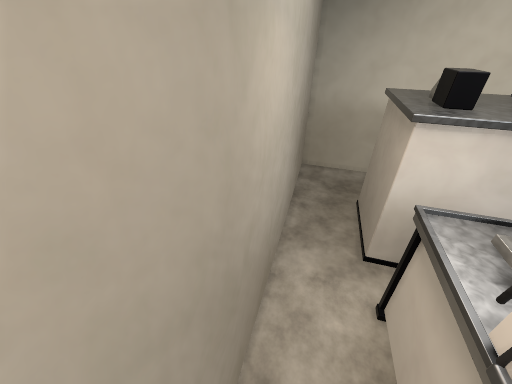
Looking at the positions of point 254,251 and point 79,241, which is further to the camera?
point 254,251

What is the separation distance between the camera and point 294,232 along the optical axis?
2440 mm

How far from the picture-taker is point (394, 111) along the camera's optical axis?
6.447ft

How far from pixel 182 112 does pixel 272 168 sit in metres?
0.952

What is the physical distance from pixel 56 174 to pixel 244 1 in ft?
1.950

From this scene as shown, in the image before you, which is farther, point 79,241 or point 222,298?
point 222,298

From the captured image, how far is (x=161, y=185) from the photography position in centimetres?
38.2

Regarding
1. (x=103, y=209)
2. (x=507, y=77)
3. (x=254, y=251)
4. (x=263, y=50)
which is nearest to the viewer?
(x=103, y=209)

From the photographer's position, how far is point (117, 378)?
1.165 ft

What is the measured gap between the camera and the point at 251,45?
0.679 metres

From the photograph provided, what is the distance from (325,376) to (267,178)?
1.213 metres

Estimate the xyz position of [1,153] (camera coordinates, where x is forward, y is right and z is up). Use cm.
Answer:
(18.3, -19.5, 3.0)

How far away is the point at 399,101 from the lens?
1.740 m

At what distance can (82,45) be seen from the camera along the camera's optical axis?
228 millimetres

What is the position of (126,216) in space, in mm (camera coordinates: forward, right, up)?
(319, -174, -33)

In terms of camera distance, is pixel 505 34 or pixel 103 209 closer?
pixel 103 209

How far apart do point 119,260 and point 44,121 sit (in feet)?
0.625

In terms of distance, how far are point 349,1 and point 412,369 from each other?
3363 millimetres

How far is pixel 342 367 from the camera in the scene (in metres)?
1.435

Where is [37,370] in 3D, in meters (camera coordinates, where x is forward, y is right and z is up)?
(0.237, -0.217, -0.178)

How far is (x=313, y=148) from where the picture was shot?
3.637m

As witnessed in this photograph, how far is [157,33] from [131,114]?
0.120 meters

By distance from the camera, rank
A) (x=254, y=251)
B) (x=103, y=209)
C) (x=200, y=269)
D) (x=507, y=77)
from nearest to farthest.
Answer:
(x=103, y=209)
(x=200, y=269)
(x=254, y=251)
(x=507, y=77)
